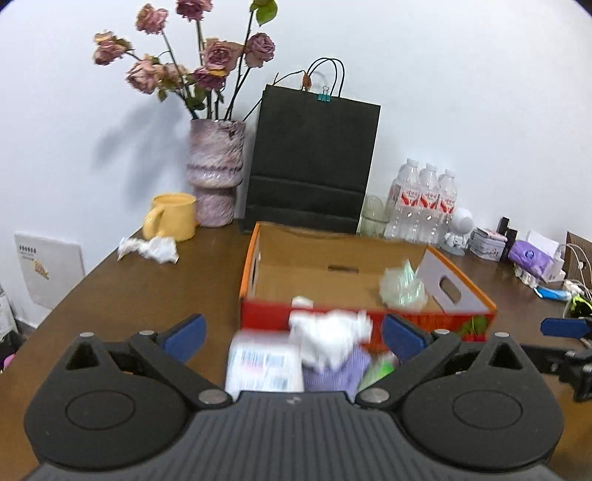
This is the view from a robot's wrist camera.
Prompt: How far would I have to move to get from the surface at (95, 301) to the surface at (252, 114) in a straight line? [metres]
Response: Somewhere around 0.535 metres.

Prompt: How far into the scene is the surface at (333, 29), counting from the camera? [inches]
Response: Close to 21.0 inches.

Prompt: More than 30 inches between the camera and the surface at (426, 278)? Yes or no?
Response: No

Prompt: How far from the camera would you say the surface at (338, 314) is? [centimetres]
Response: Depth: 24.9 centimetres.

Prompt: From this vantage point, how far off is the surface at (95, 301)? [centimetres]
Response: Close to 30.3 centimetres.

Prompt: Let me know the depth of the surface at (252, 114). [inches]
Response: Around 24.2 inches.

